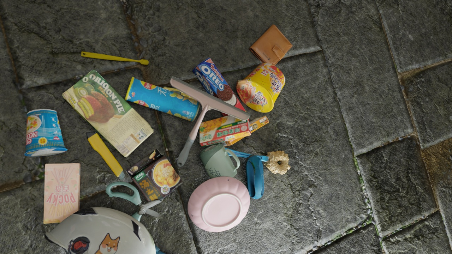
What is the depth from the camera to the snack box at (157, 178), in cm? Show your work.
Edges: (142, 158), (168, 195)
True size across the view ~ 13.0 cm
Size in the image = sqrt((168 - 142)**2 + (195 - 158)**2) = 45 px
Focal length ~ 320 px
Distance = focal length * true size / size in the image = 320 * 13.0 / 45 = 92.4 cm
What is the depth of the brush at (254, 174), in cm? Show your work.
Edges: (254, 155), (256, 199)
True size across the view ~ 13.8 cm
Size in the image = sqrt((256 - 254)**2 + (199 - 155)**2) = 44 px
Distance = focal length * true size / size in the image = 320 * 13.8 / 44 = 100.4 cm
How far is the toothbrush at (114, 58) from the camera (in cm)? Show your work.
Edges: (80, 53), (149, 63)
True size across the view ~ 20.4 cm
Size in the image = sqrt((149 - 80)**2 + (63 - 53)**2) = 70 px
Distance = focal length * true size / size in the image = 320 * 20.4 / 70 = 93.3 cm
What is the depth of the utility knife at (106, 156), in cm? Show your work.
Edges: (88, 132), (124, 180)
True size across the view ~ 17.1 cm
Size in the image = sqrt((124 - 88)**2 + (180 - 132)**2) = 60 px
Distance = focal length * true size / size in the image = 320 * 17.1 / 60 = 91.2 cm
